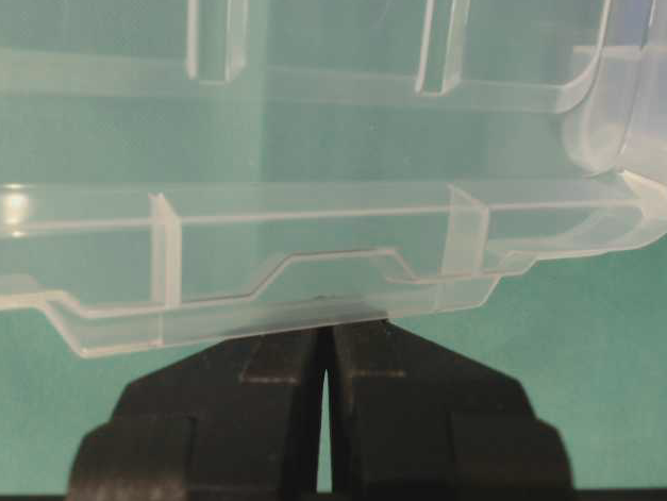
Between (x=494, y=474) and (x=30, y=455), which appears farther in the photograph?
(x=30, y=455)

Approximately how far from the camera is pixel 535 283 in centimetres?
27.9

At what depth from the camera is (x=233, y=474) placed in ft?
0.233

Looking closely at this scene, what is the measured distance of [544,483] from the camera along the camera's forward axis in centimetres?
7.2

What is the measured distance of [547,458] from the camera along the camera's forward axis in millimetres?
75

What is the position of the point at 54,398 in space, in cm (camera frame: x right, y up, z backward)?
(-10.4, -5.5, -25.6)

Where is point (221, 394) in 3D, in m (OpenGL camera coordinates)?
(-0.014, -0.018, -0.085)

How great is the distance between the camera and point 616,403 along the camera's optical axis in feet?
0.988

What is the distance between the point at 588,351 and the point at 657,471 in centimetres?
7.4

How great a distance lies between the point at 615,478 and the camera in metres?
0.310

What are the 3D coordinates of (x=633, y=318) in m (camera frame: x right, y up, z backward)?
(0.126, -0.029, -0.291)

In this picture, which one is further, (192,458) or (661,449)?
(661,449)

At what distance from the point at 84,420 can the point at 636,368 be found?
0.228 metres

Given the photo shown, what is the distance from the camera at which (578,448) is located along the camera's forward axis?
303 millimetres

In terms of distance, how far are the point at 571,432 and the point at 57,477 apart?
213 millimetres

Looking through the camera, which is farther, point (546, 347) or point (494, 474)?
point (546, 347)

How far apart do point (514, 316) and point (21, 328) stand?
0.619 ft

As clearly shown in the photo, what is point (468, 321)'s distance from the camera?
27.8cm

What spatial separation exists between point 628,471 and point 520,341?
0.087 m

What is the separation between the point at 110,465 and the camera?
0.235 feet
